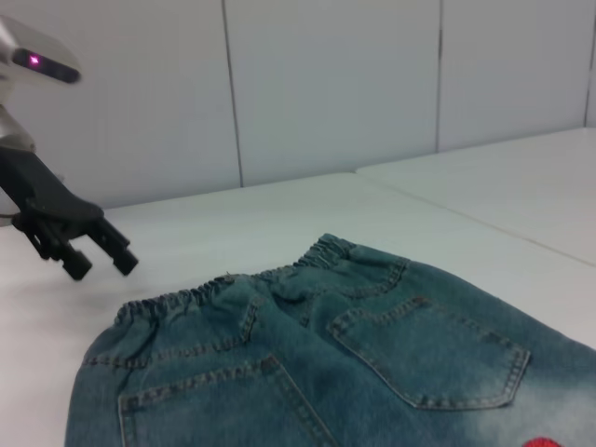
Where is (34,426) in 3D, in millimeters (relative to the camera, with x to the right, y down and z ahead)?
(-178, 134, 377)

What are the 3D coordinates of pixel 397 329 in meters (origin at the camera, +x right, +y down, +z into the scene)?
(0.075, 0.084, 0.455)

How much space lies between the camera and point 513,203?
0.756 metres

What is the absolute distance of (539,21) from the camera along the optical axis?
1001mm

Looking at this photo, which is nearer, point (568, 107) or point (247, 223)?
point (247, 223)

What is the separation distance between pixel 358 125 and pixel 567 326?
564mm

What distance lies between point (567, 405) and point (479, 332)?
93mm

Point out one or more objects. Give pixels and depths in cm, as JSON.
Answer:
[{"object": "pale panelled wall", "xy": [325, 85], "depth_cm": 90.1}]

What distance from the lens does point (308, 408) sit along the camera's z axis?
366 mm

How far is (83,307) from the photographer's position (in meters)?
0.536

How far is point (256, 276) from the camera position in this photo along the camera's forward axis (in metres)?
0.563

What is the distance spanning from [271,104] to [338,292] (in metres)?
0.465

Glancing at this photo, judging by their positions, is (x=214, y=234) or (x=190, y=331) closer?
(x=190, y=331)

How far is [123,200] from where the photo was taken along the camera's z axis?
854 mm

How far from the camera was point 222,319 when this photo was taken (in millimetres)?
479

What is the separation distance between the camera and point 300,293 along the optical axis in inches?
19.87

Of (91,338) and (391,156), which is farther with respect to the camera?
(391,156)

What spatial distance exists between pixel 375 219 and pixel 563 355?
34.6 cm
